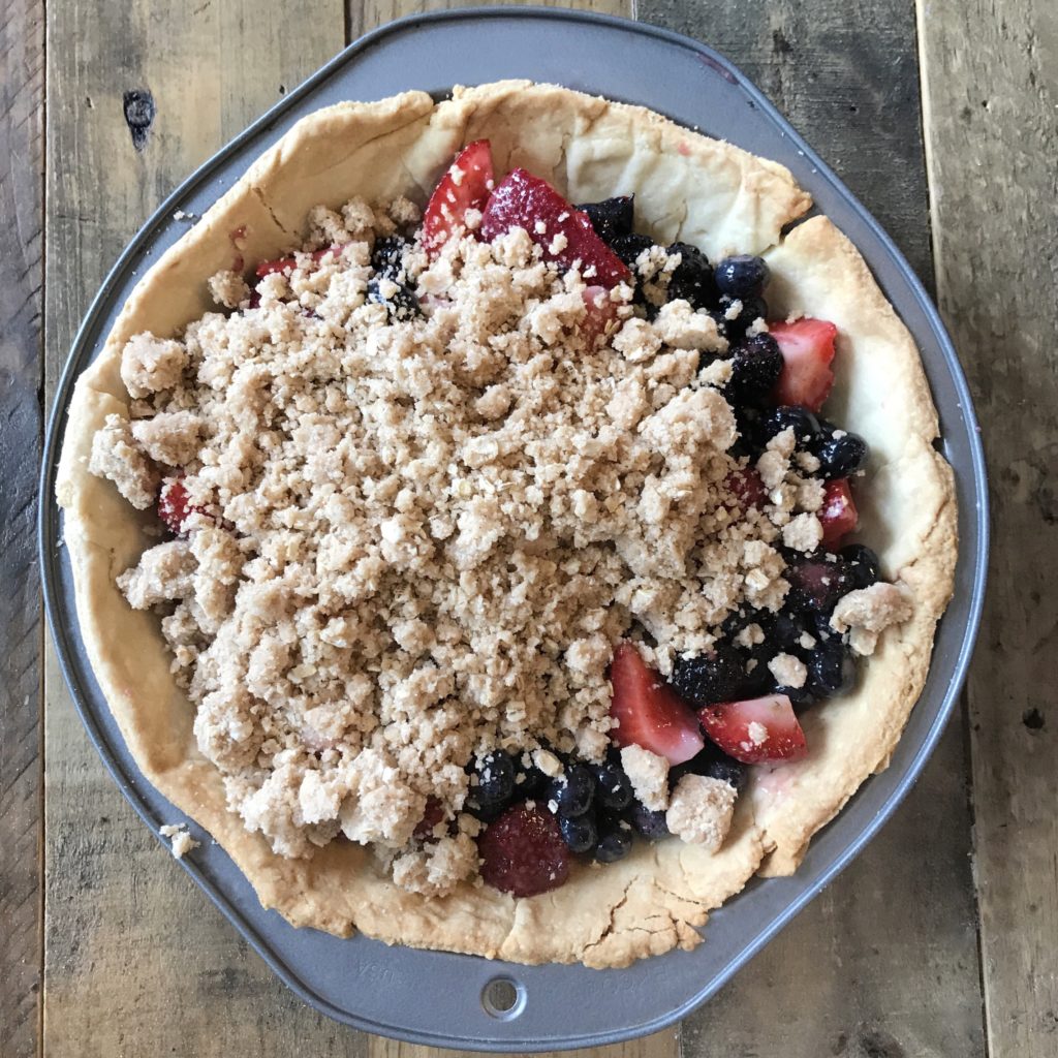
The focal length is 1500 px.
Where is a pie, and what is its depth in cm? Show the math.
Pixel: (508, 526)
Opposite edges: (107, 348), (914, 697)
Apparent size = √((914 - 107)² + (697 - 348)²) = 879 px
Physical size ≈ 23.2 cm
Distance from the camera = focal length · physical size / apparent size = 1500 · 23.2 / 879 = 39.6 cm
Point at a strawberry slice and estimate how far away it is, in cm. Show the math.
Pixel: (552, 226)
Opposite edges: (495, 189), (626, 277)
Apparent size = √((626 - 495)² + (277 - 189)²) = 158 px
Physical size ≈ 4.2 cm
Distance from the camera = focal length · physical size / apparent size = 1500 · 4.2 / 158 = 39.9 cm
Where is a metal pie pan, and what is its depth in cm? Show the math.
Pixel: (744, 919)
Opposite edges: (515, 1045), (566, 14)
Apparent size = √((566 - 515)² + (1045 - 14)²) = 1032 px
Physical size ≈ 27.5 cm
Distance from the camera = focal length · physical size / apparent size = 1500 · 27.5 / 1032 = 40.0 cm
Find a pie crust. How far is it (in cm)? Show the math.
Pixel: (666, 208)
Opposite edges: (527, 957), (546, 87)
Apparent size = √((546 - 527)² + (957 - 87)²) = 870 px
Physical size ≈ 23.3 cm
Distance from the camera = focal length · physical size / apparent size = 1500 · 23.3 / 870 = 40.2 cm
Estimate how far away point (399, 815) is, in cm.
37.5
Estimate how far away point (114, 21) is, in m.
0.46
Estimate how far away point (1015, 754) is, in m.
0.46
